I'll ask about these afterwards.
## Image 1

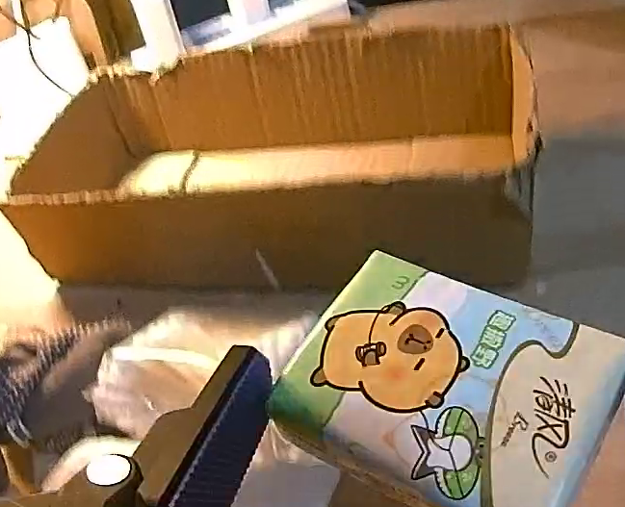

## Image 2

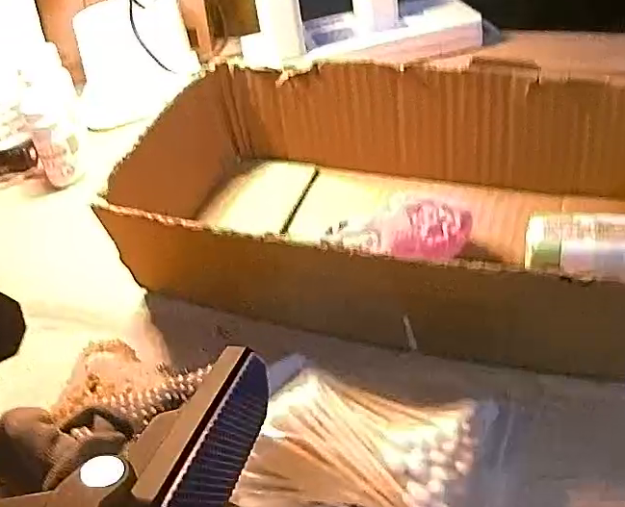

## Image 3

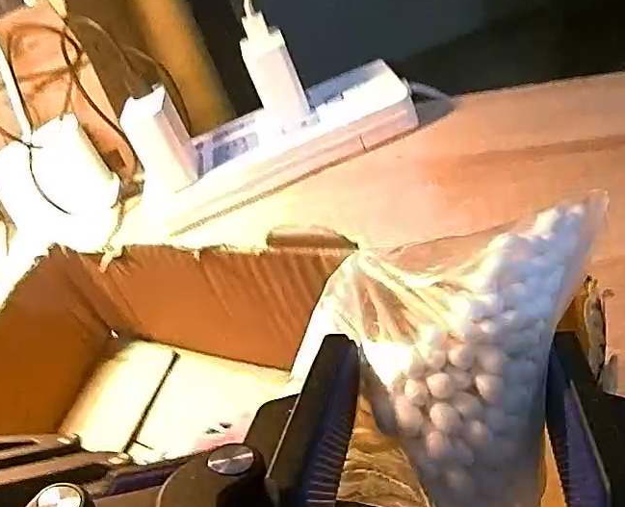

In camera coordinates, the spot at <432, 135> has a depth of 36.5 centimeters.
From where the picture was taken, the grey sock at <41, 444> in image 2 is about 17.6 centimeters away.
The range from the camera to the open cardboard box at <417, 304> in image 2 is 21.1 centimeters.
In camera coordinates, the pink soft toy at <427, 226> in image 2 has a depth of 25.5 centimeters.
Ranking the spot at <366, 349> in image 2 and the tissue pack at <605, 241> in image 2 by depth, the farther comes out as the spot at <366, 349> in image 2.
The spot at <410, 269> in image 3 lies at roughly 13.0 centimeters from the camera.
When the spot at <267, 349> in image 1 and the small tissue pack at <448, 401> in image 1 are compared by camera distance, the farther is the spot at <267, 349> in image 1.
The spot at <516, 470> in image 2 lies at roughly 19.7 centimeters from the camera.
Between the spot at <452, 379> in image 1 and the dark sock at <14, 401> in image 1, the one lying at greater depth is the dark sock at <14, 401> in image 1.
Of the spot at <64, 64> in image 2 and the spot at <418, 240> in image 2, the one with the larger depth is the spot at <64, 64> in image 2.
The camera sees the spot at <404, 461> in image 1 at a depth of 10.5 centimeters.
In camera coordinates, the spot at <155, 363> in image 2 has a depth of 27.0 centimeters.
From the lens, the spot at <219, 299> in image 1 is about 28.6 centimeters away.
